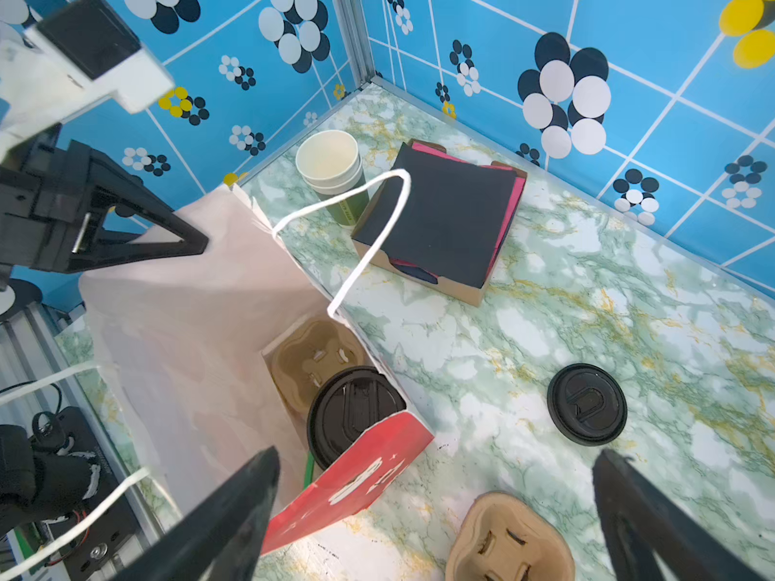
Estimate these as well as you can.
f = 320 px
Input: How far to the left or right of where the gripper is pointing is the black lid at x=587, y=404?
Output: Right by 7.4 inches
Input: How much more must the gripper move forward for its fingers to be level with the black lid at x=587, y=404?
Output: About 8.9 inches
